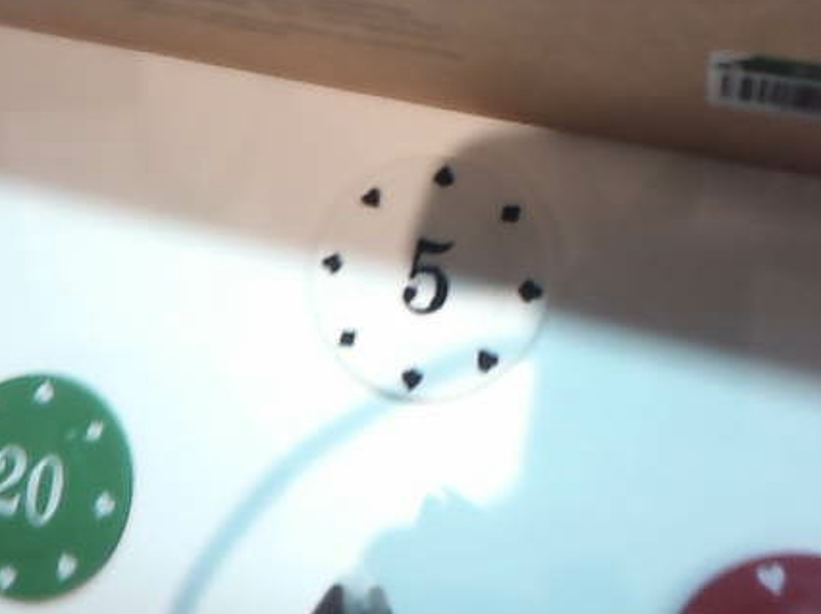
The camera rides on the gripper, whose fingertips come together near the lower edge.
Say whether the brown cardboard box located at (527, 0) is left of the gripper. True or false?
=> False
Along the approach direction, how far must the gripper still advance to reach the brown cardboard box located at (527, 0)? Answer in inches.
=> 1.1 in
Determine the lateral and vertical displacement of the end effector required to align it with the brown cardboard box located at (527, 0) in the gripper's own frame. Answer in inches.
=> Right 0.7 in / up 2.2 in
